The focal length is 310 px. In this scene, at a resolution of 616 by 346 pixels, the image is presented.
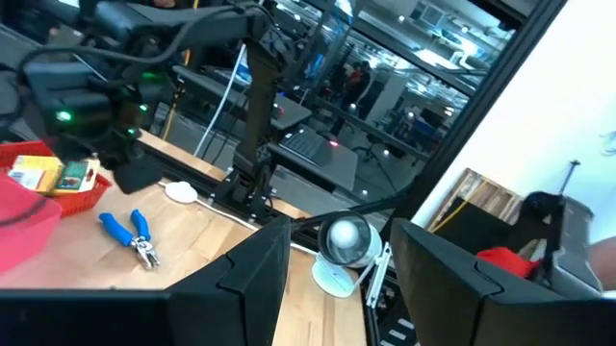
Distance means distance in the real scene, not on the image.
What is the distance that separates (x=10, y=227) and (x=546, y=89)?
3620 millimetres

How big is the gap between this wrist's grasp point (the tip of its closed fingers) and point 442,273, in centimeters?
4.3

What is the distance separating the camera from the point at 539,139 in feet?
9.795

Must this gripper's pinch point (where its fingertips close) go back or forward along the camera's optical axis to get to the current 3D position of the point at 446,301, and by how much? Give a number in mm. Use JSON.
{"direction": "back", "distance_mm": 39}

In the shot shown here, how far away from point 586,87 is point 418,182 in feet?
10.194

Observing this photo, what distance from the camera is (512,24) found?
3299mm

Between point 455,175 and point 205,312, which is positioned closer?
point 205,312

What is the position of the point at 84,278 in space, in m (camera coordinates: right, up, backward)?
(-0.317, -0.143, -0.431)

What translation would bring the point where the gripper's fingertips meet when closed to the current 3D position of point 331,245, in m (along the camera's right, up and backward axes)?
(0.033, -0.127, -0.544)

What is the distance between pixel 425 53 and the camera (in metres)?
3.487

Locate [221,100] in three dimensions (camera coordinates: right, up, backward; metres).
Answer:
(-0.326, 0.278, -1.140)

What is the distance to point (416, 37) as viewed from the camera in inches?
135.45

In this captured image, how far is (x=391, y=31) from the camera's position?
3431 millimetres

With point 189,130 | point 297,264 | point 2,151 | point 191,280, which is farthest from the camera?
point 189,130

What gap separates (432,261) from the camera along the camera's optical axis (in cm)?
7.6

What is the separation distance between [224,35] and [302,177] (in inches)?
30.30

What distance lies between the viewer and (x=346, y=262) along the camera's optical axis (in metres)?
0.656

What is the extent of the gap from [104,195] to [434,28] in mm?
3709

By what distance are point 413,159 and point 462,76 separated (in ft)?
3.558

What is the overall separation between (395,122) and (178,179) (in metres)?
3.194

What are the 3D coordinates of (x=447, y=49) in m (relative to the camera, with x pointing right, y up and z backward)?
(1.524, 1.420, -3.462)

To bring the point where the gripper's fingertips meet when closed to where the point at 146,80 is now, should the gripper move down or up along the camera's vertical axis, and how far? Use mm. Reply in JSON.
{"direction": "up", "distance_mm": 130}

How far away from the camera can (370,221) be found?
0.713 m

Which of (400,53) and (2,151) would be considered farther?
(400,53)

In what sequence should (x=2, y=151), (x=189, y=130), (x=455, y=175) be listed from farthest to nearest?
(x=455, y=175) → (x=189, y=130) → (x=2, y=151)

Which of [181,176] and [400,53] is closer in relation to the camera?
[181,176]

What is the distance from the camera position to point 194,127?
290.2 centimetres
